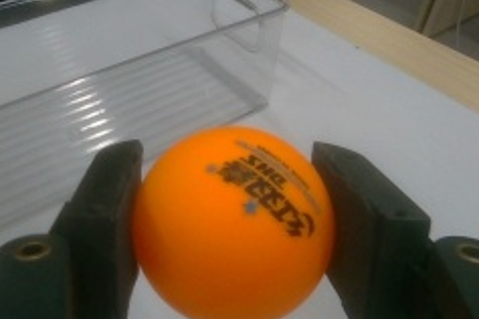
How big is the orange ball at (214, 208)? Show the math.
Real size: about 3.5 cm
Edge pixels: (162, 156), (305, 299)
Size in the image = sqrt((305 - 162)^2 + (299 - 156)^2) = 202 px
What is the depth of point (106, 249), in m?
0.069
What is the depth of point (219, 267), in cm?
6.9
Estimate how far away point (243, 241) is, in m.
0.067
